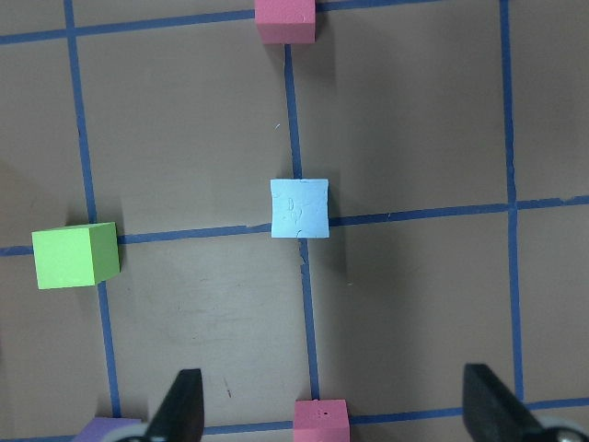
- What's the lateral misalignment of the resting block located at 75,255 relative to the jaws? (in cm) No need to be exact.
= 24 left
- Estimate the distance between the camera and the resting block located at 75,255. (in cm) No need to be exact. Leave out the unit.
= 44
